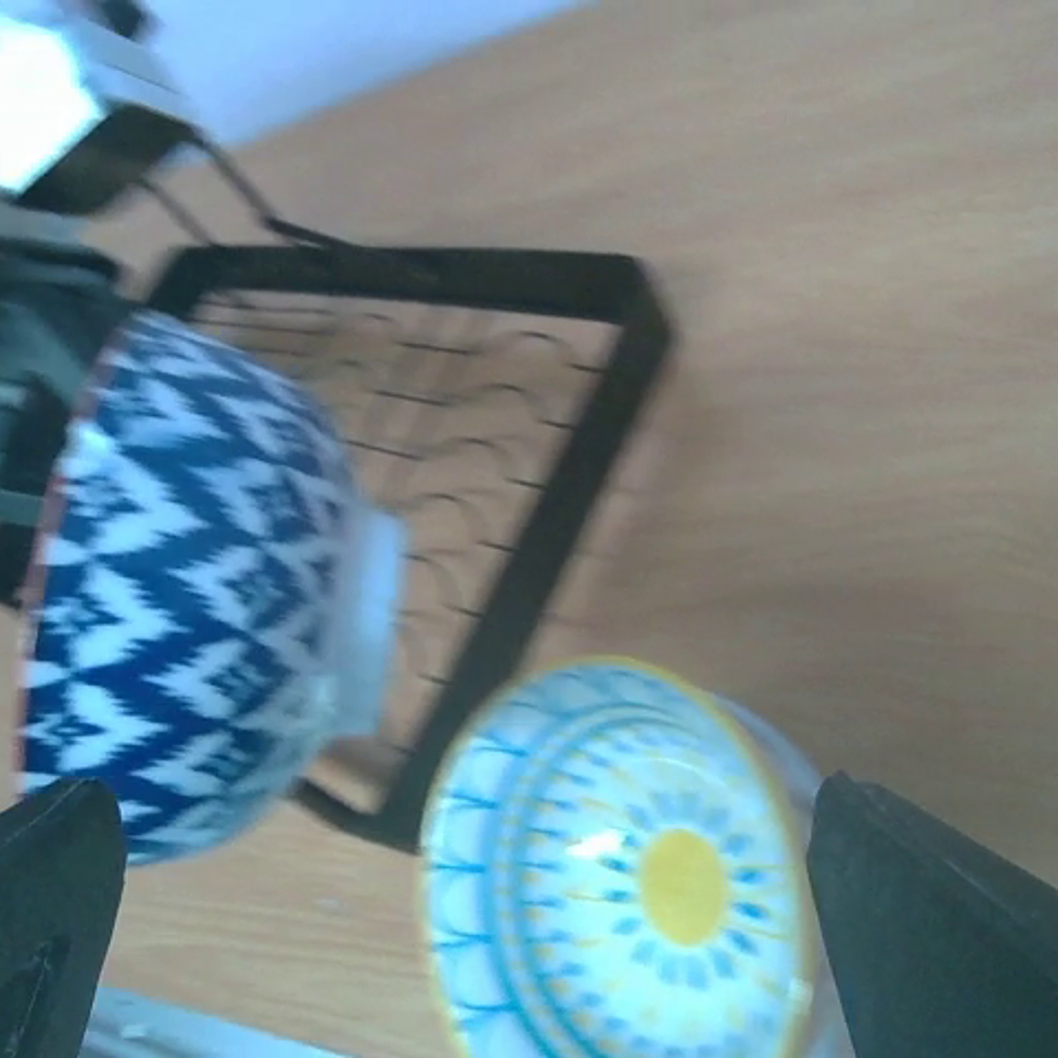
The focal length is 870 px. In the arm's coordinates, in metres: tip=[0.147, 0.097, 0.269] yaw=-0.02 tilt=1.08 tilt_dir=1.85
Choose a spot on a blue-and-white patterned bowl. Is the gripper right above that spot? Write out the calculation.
Blue-and-white patterned bowl: pixel (214, 583)
Going straight down, the gripper lands at: (781, 955)
Error right in the image ~ -0.048 m
Error up in the image ~ 0.043 m
Image right, in the arm's axes = (cos(yaw), sin(yaw)) = (cos(-0.02), sin(-0.02)) = (1.000, -0.020)
Image up, in the arm's axes = (-sin(yaw), cos(yaw)) = (0.020, 1.000)
Move = error right * image right + error up * image up = -0.048 * (1.000, -0.020) + 0.043 * (0.020, 1.000) = (-0.047, 0.044) m
Goal = tip + move = (0.147, 0.097) + (-0.047, 0.044) = (0.100, 0.141) m
Distance to move = sqrt((-0.047)**2 + 0.044**2) = 0.064 m
Lined up (within 0.02 m)? 0.064 >= 0.02, so no
